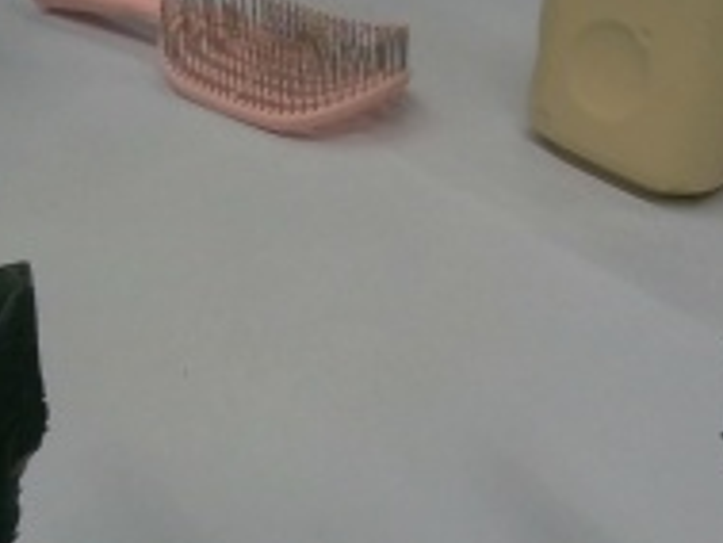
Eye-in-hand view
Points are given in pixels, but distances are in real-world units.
Going straight from the spot at pixel column 506, row 353 to the spot at pixel column 101, row 449 covers 11.0 cm.
The depth of the spot at pixel column 40, row 17 is 42.7 cm.
The spot at pixel column 464, row 510 has a depth from the camera of 18.9 cm.
